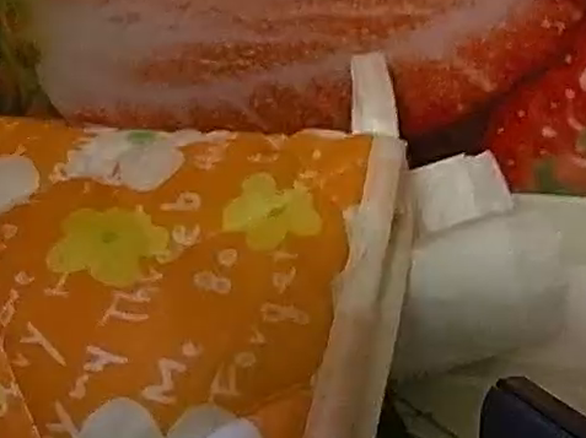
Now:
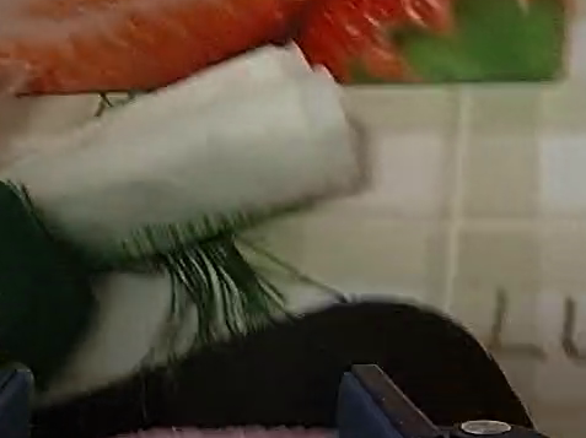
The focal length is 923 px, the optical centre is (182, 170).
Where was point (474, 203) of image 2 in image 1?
out of view
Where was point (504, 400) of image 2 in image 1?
out of view
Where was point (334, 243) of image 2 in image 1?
hidden
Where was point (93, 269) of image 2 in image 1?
hidden
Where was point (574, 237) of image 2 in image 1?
out of view
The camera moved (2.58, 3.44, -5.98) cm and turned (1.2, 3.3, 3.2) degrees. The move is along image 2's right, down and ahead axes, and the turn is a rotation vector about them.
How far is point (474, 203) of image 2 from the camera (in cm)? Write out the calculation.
In image 1: out of view, so can't triangulate
Depth ≈ 25.2 cm
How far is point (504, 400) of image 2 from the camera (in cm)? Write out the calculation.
In image 1: out of view, so can't triangulate
Depth ≈ 19.4 cm
